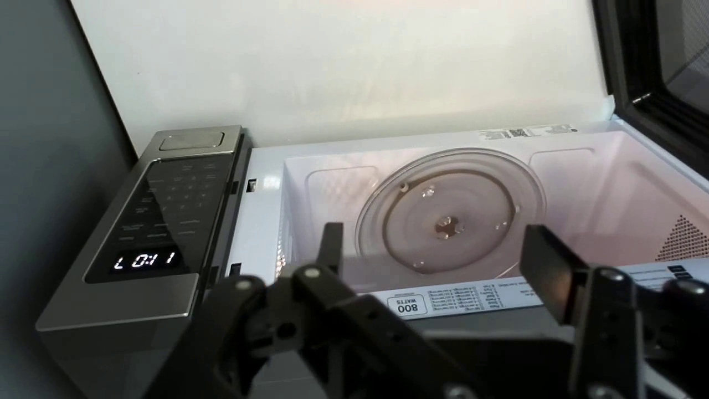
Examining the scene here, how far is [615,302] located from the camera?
0.327ft

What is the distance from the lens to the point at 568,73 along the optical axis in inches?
19.92

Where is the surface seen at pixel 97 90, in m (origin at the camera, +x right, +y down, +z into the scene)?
(-0.291, -0.124, 0.457)

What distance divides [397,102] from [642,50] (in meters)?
0.30

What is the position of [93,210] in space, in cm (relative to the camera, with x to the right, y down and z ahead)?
(-28.1, 1.1, 43.5)

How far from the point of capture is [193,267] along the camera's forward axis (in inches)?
11.88

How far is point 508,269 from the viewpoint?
0.62 meters

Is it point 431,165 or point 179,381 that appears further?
point 431,165

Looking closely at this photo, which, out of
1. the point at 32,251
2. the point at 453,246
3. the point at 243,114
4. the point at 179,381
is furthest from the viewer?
the point at 453,246

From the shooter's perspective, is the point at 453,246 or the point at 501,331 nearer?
the point at 501,331

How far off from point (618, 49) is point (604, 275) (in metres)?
0.49

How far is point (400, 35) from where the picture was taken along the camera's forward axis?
457 mm

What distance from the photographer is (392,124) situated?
52.3cm

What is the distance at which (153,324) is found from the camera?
26.7 centimetres

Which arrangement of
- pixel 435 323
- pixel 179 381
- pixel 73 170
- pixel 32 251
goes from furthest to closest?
pixel 73 170 → pixel 32 251 → pixel 435 323 → pixel 179 381

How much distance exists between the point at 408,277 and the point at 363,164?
20.4cm

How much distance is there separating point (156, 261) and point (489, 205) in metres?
0.41

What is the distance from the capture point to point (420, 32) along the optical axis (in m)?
0.46

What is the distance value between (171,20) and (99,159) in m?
0.17

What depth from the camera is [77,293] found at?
0.28m

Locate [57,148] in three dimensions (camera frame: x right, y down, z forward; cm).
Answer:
(-28.3, -5.0, 38.5)

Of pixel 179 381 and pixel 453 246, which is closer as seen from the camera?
pixel 179 381

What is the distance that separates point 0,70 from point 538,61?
0.53 m
